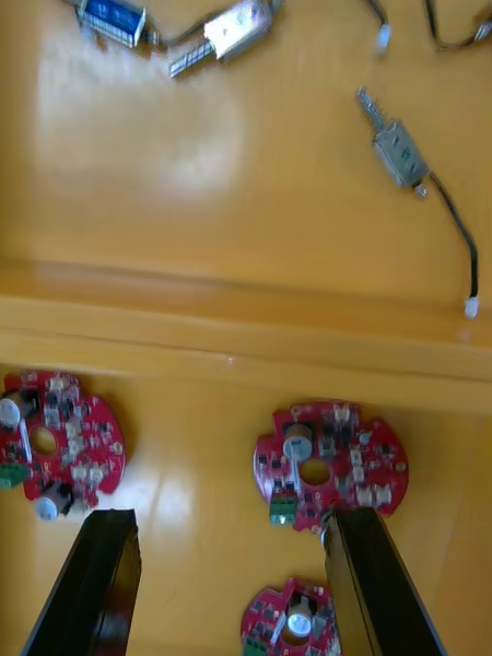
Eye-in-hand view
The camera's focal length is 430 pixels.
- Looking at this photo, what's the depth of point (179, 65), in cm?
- 20.2 centimeters
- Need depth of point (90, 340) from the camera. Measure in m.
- 0.182 meters
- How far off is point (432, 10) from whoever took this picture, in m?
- 0.179 meters
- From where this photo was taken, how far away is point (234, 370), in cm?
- 18.5 centimeters
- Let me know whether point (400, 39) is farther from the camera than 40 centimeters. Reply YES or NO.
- NO
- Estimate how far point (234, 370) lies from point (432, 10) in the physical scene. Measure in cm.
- 17.4 centimeters
